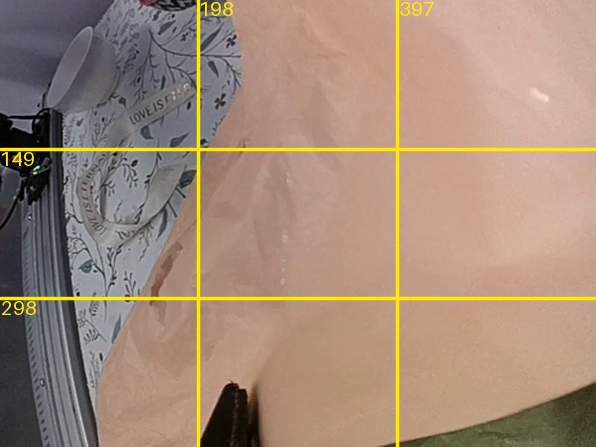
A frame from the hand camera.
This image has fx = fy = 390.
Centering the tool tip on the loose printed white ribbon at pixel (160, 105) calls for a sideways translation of 8.4 centimeters left.
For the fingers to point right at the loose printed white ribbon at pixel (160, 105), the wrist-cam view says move up.
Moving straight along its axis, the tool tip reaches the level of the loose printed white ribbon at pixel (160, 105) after 30.4 centimeters.
